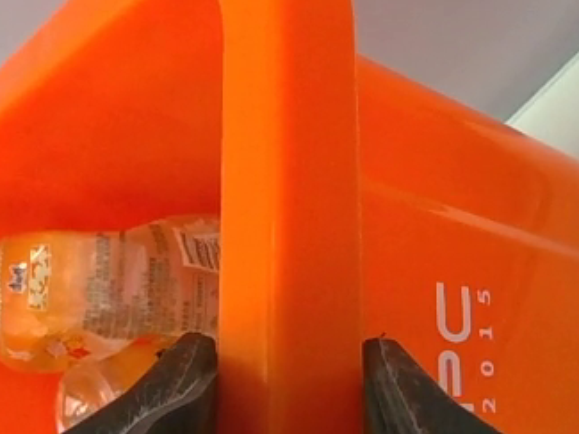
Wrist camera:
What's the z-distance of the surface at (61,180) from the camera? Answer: 29.5 centimeters.
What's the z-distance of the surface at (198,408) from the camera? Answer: 10.8 centimeters.
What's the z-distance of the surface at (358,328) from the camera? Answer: 12.9 centimeters.
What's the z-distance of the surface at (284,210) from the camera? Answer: 12.7 centimeters.
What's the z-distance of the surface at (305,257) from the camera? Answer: 12.7 centimeters.
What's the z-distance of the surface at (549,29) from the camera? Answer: 51.4 centimeters.
